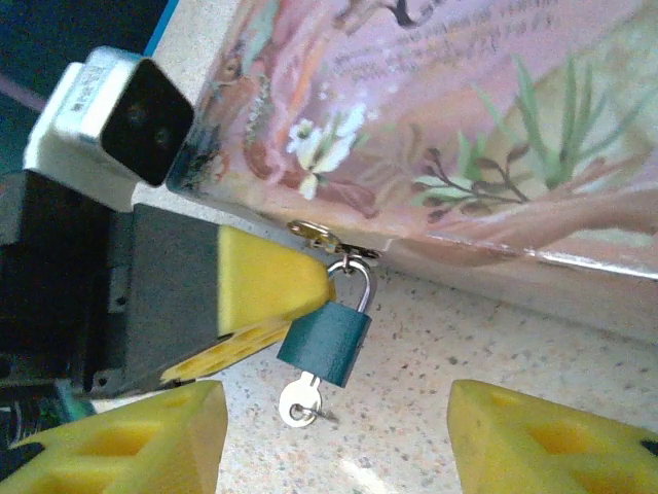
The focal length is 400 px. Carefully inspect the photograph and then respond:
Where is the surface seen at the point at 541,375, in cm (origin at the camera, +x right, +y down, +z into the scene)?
(8.0, 4.7, 15.1)

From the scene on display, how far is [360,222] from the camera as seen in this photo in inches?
4.12

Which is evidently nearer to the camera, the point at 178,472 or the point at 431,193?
the point at 178,472

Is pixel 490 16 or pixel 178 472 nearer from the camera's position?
pixel 178 472

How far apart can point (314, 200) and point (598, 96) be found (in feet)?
0.240

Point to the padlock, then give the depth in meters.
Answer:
(324, 345), 0.128 meters

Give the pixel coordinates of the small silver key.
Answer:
(300, 399)

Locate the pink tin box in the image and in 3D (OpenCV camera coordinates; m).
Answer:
(494,114), at (0.036, -0.030, 0.088)

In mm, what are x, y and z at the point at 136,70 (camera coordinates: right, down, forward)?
(-72, -67, 148)

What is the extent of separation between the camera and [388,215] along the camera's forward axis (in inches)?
3.88

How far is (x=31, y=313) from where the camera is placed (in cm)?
11.5

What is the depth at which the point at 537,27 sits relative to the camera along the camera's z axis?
9.1cm

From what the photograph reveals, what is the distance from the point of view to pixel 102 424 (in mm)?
72

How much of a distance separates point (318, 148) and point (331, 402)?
0.134 m

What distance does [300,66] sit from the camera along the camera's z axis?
0.508 feet

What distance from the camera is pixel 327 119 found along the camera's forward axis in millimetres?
131

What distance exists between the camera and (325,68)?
14.2 centimetres

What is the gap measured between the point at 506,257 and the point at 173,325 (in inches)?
3.73

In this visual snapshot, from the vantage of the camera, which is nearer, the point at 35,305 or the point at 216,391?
the point at 216,391
